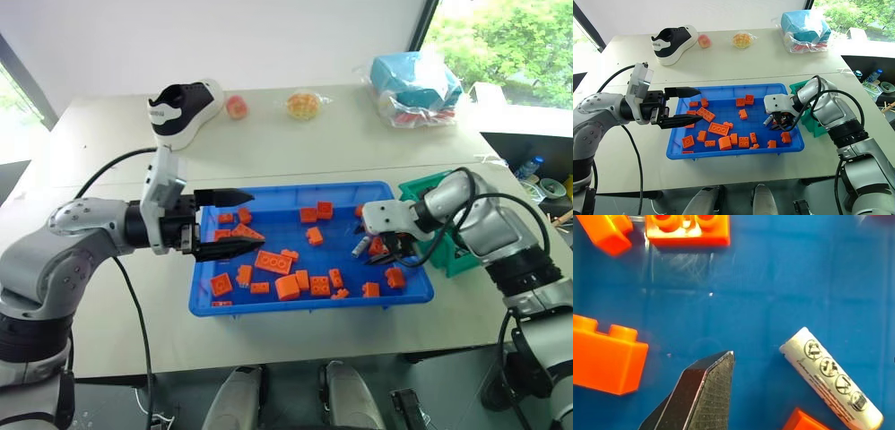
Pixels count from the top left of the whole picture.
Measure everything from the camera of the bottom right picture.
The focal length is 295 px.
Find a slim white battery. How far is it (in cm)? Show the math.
Position in the image: (831, 382)
Opposite edges: (819, 396), (846, 372)
Apparent span = sqrt((846 - 819)^2 + (396 - 372)^2) = 36 px
Physical span ≈ 1.5 cm
Depth = focal length * physical span / apparent span = 295 * 1.5 / 36 = 12.3 cm
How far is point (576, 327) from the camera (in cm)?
10.6
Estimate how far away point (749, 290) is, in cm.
13.3
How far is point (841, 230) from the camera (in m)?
0.138
